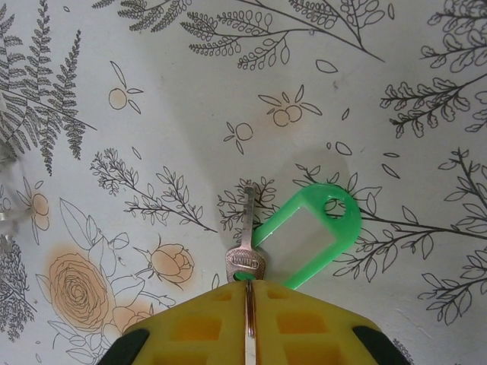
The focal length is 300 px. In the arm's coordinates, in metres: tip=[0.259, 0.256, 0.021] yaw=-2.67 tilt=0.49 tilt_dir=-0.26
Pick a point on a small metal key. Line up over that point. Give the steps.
Small metal key: pixel (246, 255)
Going straight down, the gripper lands at: (258, 283)
Offset right in the picture ≈ -0.003 m
Offset up in the picture ≈ 0.011 m
Picture right, in the arm's axes = (cos(yaw), sin(yaw)) = (cos(-2.67), sin(-2.67)) = (-0.891, -0.454)
Picture up, in the arm's axes = (-sin(yaw), cos(yaw)) = (0.454, -0.891)
Move = offset right × picture right + offset up × picture up = -0.003 × (-0.891, -0.454) + 0.011 × (0.454, -0.891) = (0.008, -0.008) m
Goal = tip + move = (0.259, 0.256) + (0.008, -0.008) = (0.267, 0.248) m
Length of the move = √(0.008² + (-0.008)²) = 0.011 m
Lined up to begin with (within 0.02 m)? 0.011 < 0.02, so yes
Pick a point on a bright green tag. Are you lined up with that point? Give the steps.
Bright green tag: pixel (309, 236)
Going straight down, the gripper lands at: (258, 283)
Offset right in the picture ≈ 0.016 m
Offset up in the picture ≈ 0.019 m
Picture right, in the arm's axes = (cos(yaw), sin(yaw)) = (cos(-2.67), sin(-2.67)) = (-0.891, -0.454)
Picture up, in the arm's axes = (-sin(yaw), cos(yaw)) = (0.454, -0.891)
Move = offset right × picture right + offset up × picture up = 0.016 × (-0.891, -0.454) + 0.019 × (0.454, -0.891) = (-0.006, -0.024) m
Goal = tip + move = (0.259, 0.256) + (-0.006, -0.024) = (0.253, 0.232) m
Length of the move = √((-0.006)² + (-0.024)²) = 0.025 m
Lined up (within 0.02 m)? 0.025 ≥ 0.02, so no
